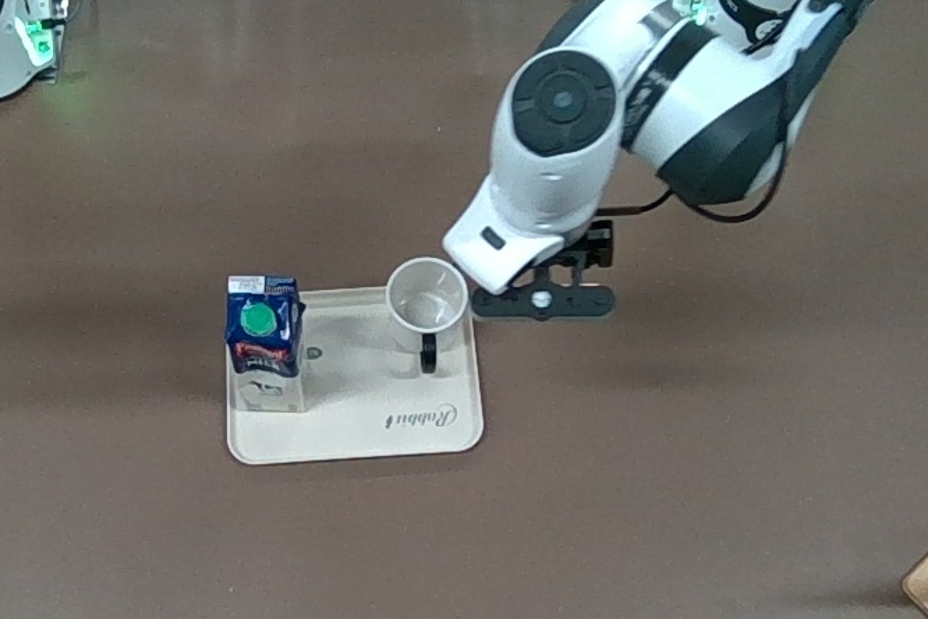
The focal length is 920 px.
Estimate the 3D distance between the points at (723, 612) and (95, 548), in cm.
71.6
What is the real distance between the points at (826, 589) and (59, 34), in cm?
124.1
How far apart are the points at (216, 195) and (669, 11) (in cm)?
72.5
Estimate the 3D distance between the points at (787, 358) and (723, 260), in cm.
15.0
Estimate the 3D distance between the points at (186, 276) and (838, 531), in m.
0.84
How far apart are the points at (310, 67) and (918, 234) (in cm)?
83.5
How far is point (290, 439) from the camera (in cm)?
110.0
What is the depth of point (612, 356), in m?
1.13
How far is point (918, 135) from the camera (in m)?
1.23
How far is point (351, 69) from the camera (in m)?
1.28
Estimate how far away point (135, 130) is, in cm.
126.3
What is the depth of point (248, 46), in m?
1.29
